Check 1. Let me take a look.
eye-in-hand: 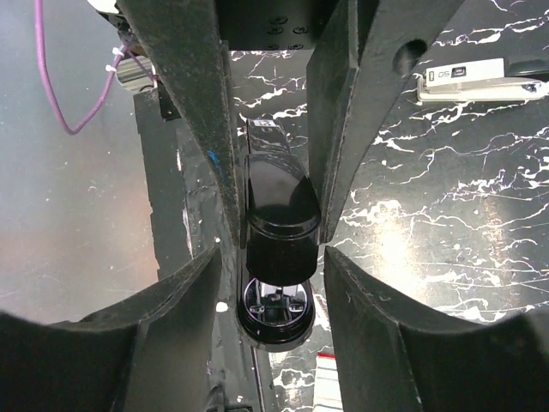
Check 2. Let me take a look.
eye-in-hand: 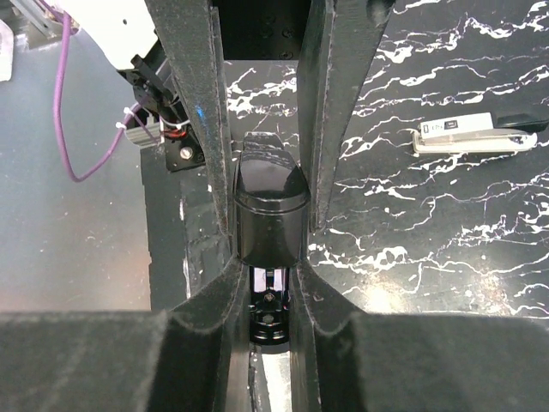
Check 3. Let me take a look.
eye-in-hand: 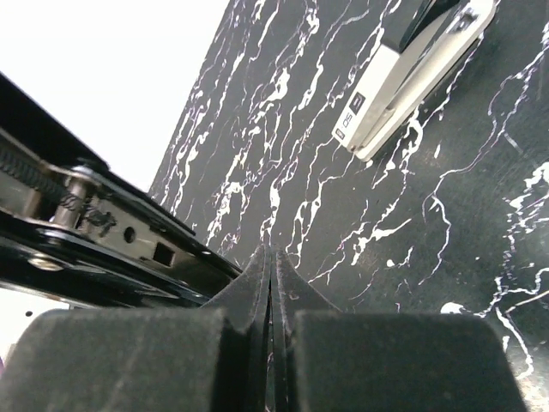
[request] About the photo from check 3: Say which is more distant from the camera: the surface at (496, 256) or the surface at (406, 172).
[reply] The surface at (406, 172)
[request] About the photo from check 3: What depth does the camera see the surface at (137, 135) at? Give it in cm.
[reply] 63.1 cm
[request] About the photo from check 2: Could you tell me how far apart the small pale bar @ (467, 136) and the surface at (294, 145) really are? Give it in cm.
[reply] 23.0 cm
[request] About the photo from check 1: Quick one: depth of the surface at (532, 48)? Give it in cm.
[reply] 42.1 cm
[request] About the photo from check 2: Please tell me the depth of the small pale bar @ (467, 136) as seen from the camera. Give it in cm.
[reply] 42.9 cm
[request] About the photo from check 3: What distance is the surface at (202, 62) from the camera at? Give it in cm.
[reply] 58.6 cm
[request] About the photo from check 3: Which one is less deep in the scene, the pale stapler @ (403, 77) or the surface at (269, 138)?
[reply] The pale stapler @ (403, 77)
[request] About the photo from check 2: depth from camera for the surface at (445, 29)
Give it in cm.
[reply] 52.1 cm
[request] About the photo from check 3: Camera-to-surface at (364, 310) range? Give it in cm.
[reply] 28.1 cm
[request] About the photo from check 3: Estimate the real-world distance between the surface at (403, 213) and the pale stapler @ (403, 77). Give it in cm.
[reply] 10.6 cm
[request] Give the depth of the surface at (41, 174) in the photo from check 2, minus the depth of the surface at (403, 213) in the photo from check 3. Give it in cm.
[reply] 28.3 cm
